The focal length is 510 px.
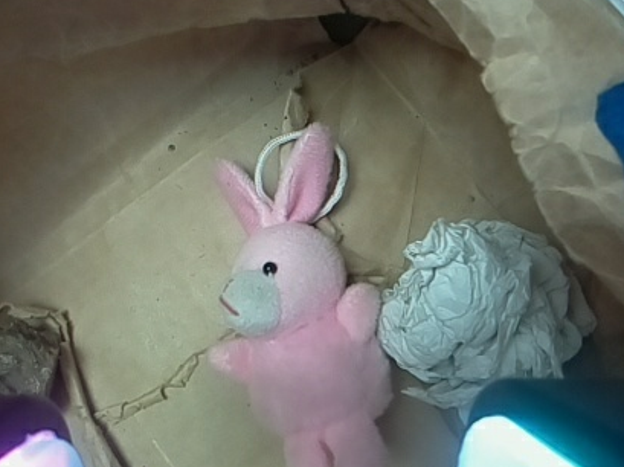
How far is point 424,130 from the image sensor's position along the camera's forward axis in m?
0.182

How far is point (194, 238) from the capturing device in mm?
179

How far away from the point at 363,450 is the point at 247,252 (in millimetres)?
64

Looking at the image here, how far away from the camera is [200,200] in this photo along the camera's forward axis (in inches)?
7.15

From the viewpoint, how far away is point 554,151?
79mm

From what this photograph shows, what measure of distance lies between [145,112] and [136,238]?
0.046 metres

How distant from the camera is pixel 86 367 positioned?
17.3 cm

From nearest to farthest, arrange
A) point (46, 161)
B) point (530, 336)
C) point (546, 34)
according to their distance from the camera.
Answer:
1. point (546, 34)
2. point (530, 336)
3. point (46, 161)

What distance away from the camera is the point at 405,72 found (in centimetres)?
18.1

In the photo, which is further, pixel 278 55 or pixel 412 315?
pixel 278 55

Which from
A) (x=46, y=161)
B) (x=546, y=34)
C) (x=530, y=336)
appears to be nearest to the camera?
(x=546, y=34)

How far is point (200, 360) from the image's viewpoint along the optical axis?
17.3 cm

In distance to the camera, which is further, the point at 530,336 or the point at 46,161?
the point at 46,161

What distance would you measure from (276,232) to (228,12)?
0.205 ft

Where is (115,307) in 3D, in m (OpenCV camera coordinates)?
(-0.071, 0.027, 0.176)

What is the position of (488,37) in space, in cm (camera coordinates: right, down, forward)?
(2.6, -2.9, 7.7)

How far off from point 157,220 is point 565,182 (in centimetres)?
13.8

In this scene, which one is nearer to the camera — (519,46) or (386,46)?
(519,46)

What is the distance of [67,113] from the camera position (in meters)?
0.166

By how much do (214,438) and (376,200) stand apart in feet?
0.327

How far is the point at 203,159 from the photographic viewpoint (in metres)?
0.184

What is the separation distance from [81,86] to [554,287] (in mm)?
162

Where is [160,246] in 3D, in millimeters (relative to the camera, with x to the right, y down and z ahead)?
(-55, 5, 179)
